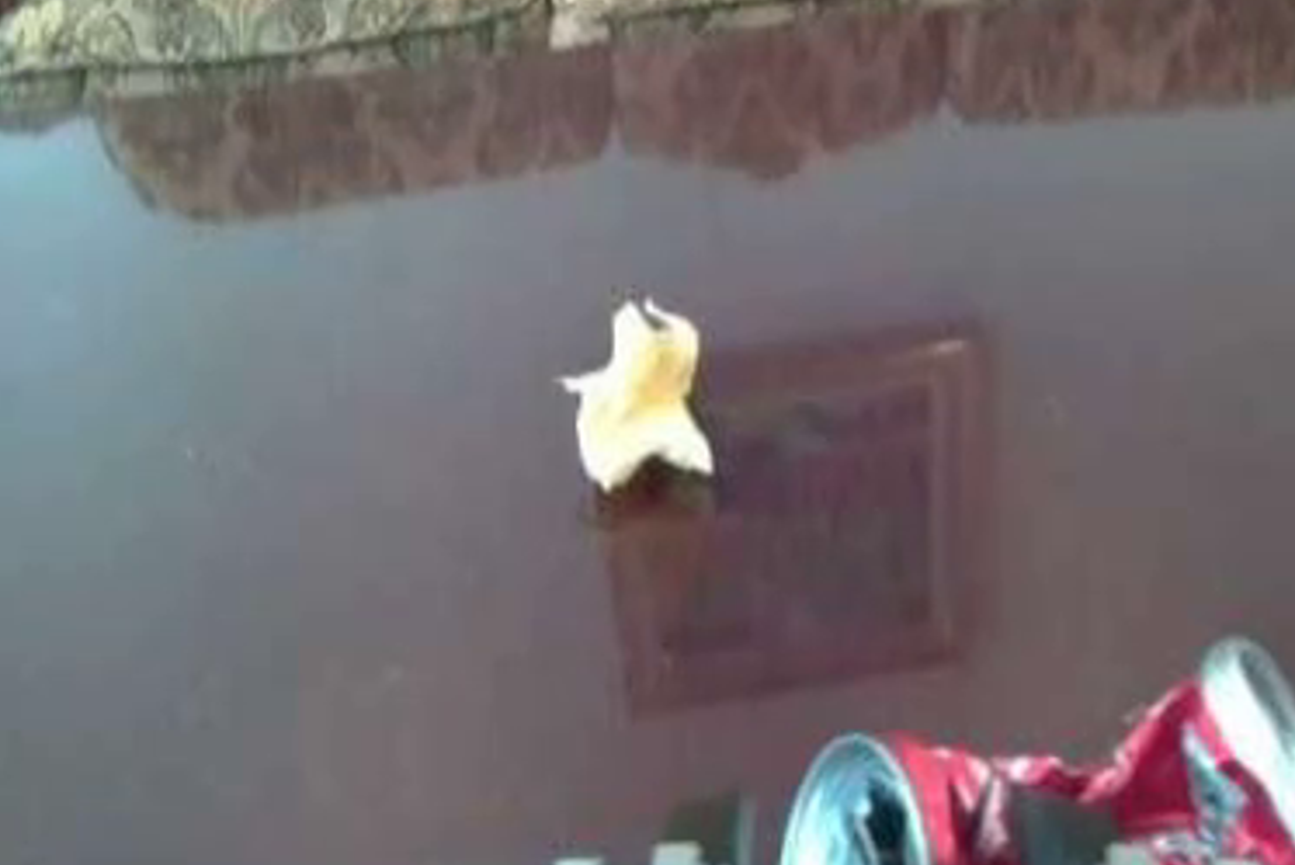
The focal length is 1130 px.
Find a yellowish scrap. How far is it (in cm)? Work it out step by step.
Location: (637, 401)
Edges: (576, 401), (693, 388)
Apparent size = √((693 - 576)² + (401 - 388)²) = 118 px
Physical size ≈ 4.1 cm
Depth = focal length × physical size / apparent size = 1130 × 4.1 / 118 = 39.3 cm
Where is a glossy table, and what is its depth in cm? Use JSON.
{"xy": [210, 665], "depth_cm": 34.6}
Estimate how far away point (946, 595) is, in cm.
35.4
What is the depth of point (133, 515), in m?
0.399
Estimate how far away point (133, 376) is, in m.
0.466
